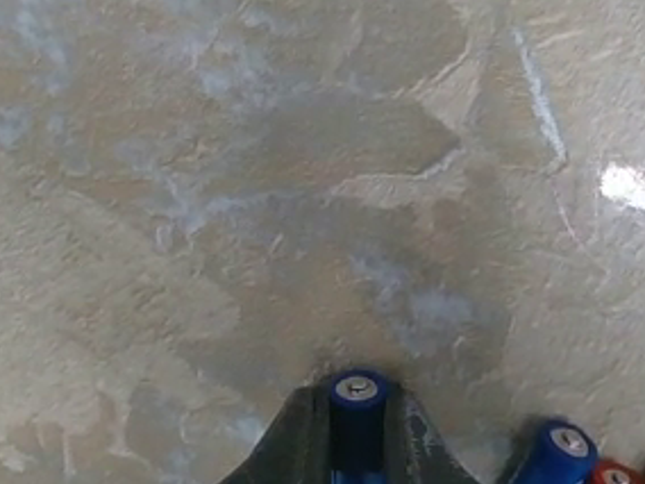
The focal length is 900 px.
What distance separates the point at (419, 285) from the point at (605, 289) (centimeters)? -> 2.9 centimeters.
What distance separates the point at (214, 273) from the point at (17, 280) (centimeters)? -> 3.3 centimeters.
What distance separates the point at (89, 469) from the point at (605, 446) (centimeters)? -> 9.3 centimeters.
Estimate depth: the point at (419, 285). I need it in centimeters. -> 13.9 centimeters.
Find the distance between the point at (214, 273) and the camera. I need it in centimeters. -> 14.3 centimeters.
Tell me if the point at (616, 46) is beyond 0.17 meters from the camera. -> Nope.
